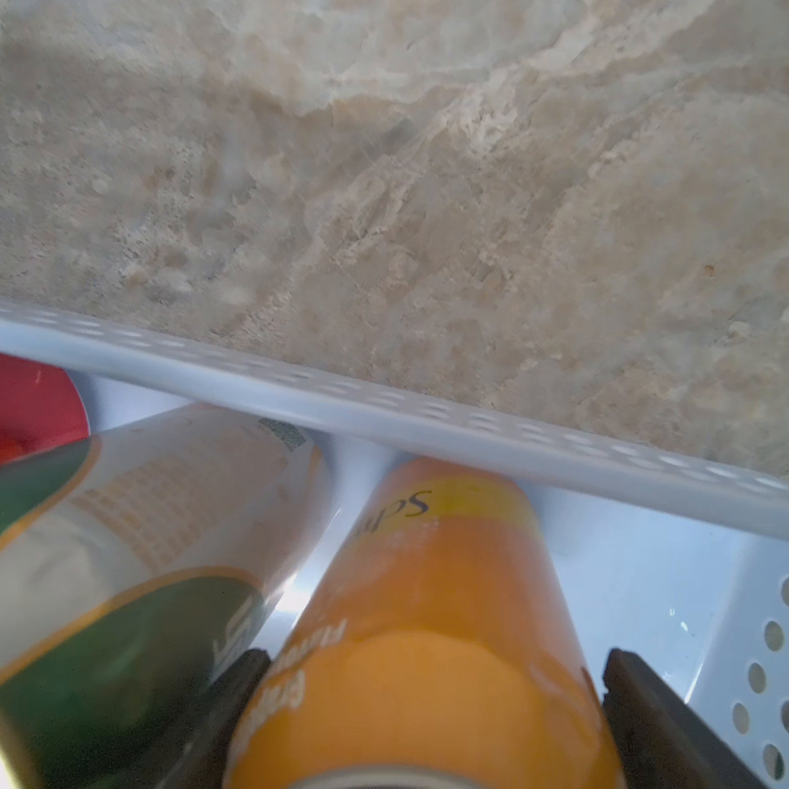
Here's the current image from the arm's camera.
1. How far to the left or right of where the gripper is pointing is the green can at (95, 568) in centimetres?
Left by 5.5cm
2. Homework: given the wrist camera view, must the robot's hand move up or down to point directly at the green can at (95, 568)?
Up
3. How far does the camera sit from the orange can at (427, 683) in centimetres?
About 6.1cm
